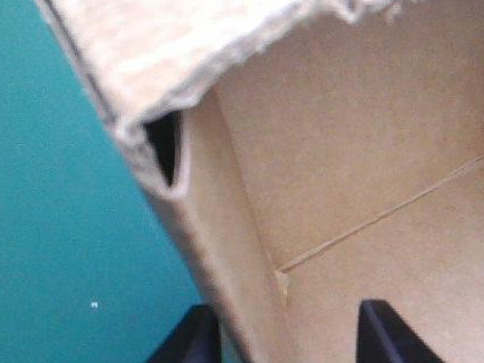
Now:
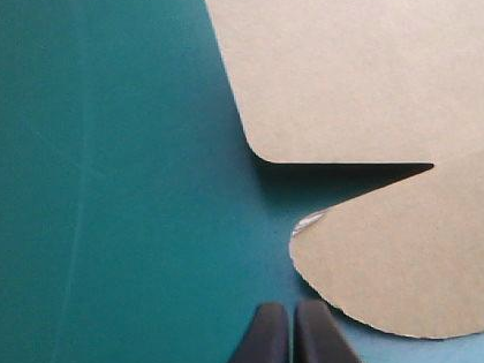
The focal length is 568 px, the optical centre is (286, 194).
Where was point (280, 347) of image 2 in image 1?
on the gripper
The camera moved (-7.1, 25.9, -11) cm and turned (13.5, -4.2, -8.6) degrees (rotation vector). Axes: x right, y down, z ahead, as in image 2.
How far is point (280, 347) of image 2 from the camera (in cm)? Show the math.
Match in image 1: it moves with the camera, so can't triangulate
Depth ≈ 9.7 cm
